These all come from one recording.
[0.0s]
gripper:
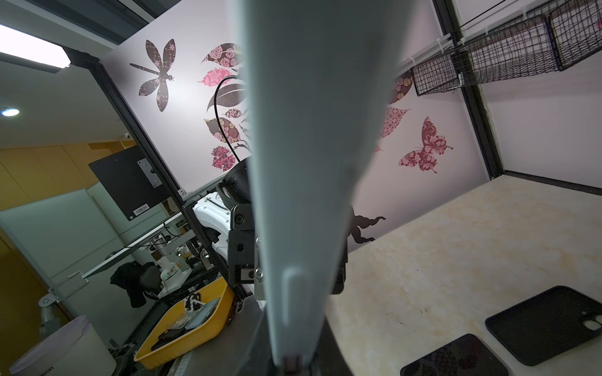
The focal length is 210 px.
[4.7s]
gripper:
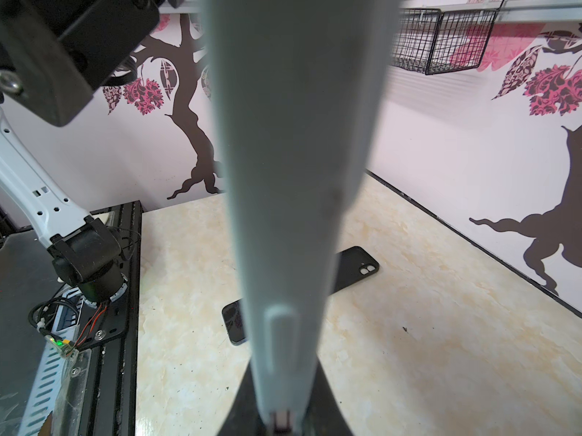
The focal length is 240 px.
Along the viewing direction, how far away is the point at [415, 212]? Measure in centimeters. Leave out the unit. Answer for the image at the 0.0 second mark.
78.8
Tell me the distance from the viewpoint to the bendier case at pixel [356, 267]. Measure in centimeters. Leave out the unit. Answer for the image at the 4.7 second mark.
52.0
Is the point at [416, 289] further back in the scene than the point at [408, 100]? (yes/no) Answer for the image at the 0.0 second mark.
No.
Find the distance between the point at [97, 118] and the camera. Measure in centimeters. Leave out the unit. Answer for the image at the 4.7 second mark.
56.7
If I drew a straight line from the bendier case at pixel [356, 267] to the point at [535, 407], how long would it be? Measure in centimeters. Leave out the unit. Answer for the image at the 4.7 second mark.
29.1
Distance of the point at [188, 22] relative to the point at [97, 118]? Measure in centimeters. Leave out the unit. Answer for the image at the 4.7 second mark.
30.6
